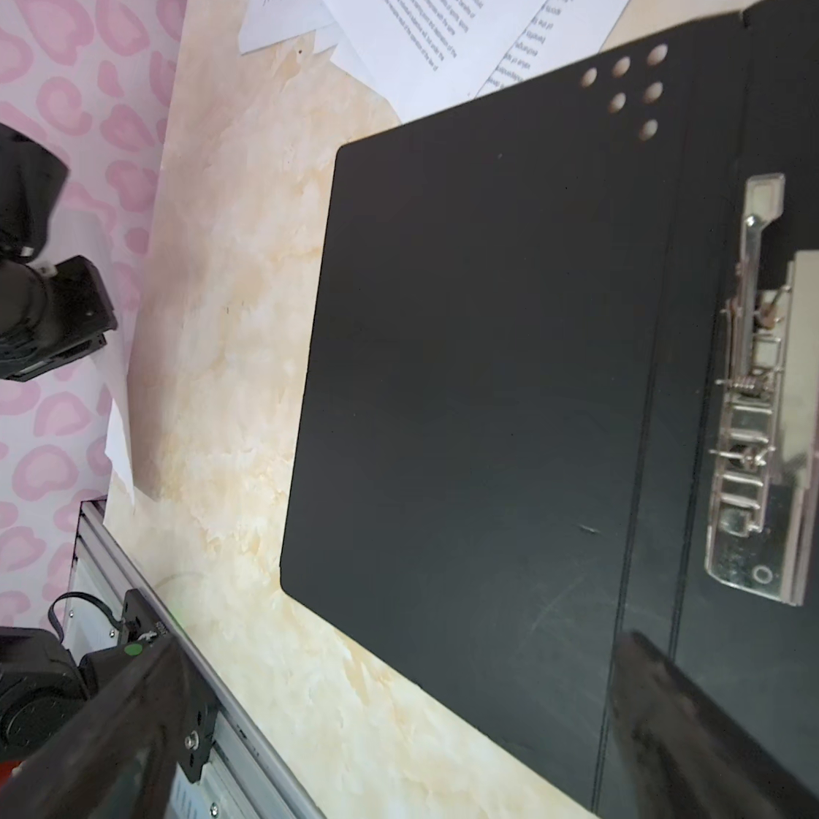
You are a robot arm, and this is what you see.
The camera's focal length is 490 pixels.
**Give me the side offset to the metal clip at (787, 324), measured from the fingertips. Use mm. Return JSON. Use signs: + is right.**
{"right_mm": 136}

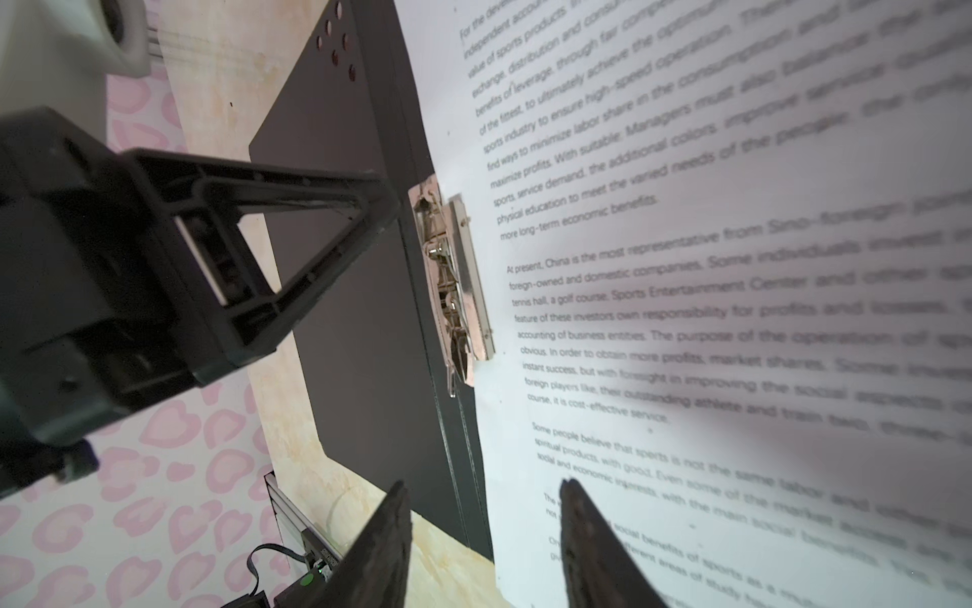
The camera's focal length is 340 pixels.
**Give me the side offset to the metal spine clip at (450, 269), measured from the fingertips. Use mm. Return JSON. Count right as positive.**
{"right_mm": -13}

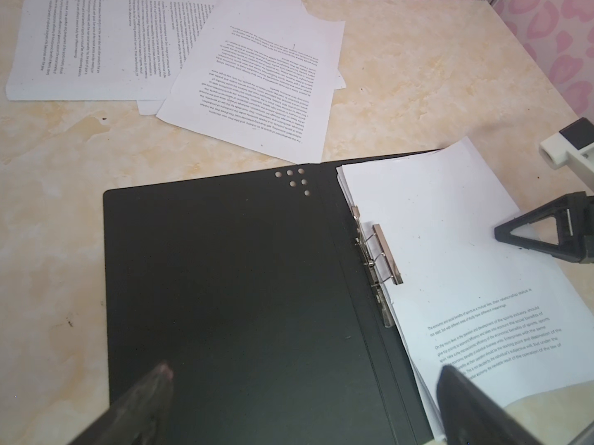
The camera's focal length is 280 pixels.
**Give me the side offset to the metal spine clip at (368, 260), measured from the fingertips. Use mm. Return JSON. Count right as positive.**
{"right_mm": 78}

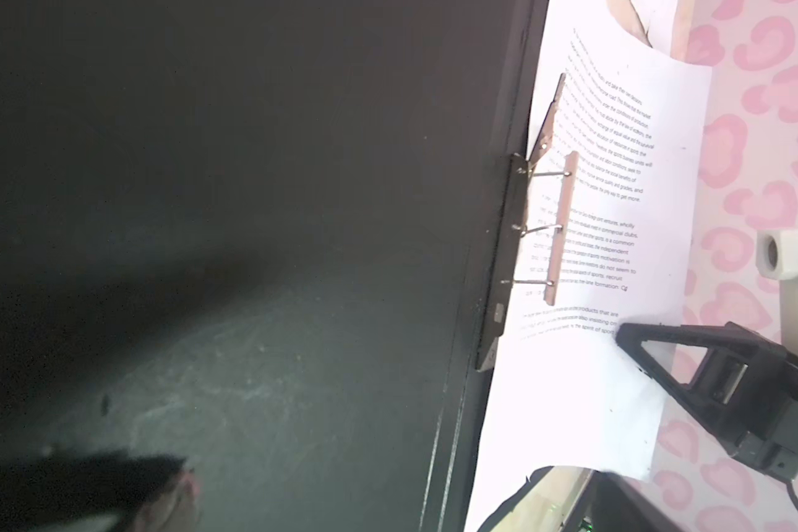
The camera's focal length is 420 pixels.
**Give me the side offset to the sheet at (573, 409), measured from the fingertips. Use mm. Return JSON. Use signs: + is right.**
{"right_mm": 134}

